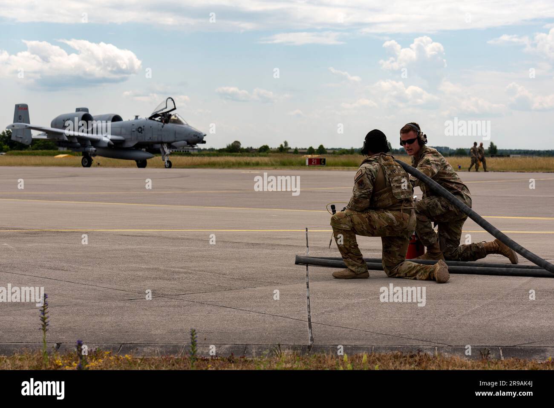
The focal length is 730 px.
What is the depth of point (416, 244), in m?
9.758
